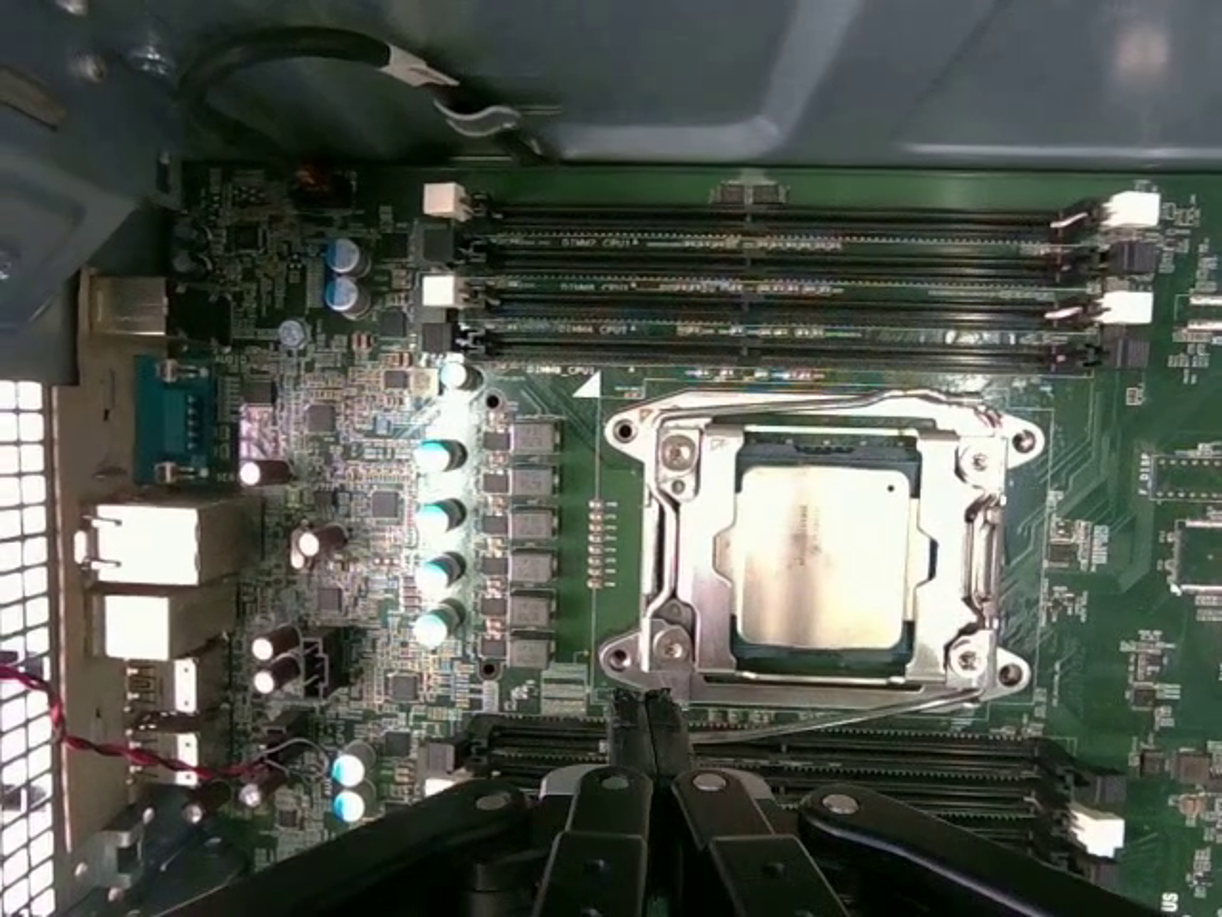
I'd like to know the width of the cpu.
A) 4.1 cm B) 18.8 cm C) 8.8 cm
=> A
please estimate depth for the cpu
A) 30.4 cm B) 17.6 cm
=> B
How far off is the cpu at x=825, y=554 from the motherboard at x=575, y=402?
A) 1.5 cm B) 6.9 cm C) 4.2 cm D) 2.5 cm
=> B
